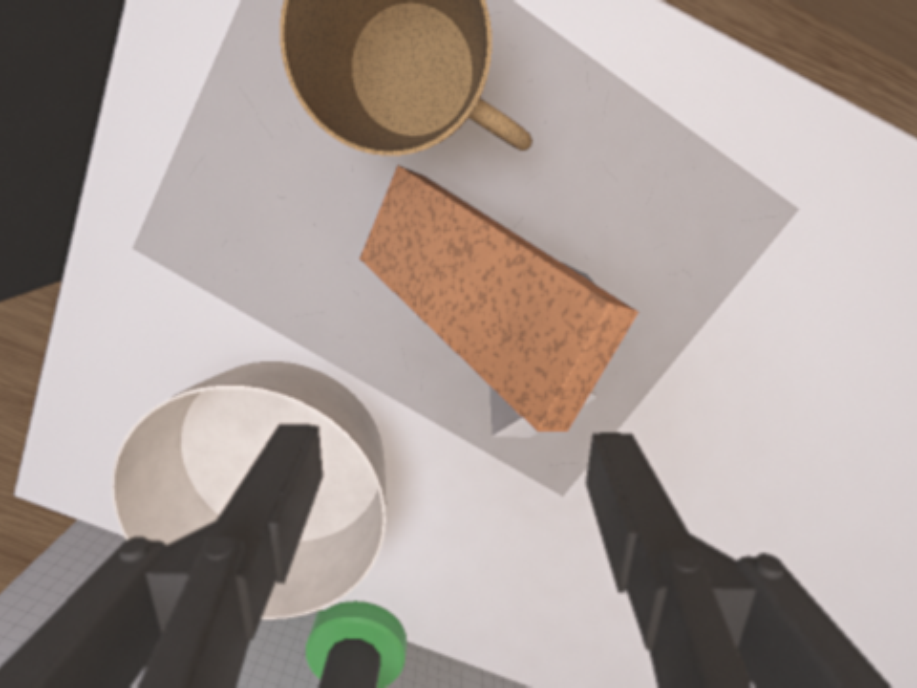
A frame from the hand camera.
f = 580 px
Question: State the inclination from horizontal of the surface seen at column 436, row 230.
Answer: 51 degrees.

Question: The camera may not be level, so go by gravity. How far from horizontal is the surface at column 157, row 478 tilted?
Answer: 80 degrees.

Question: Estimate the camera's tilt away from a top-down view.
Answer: 20 degrees.

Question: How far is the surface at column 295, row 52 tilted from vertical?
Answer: 1 degree.

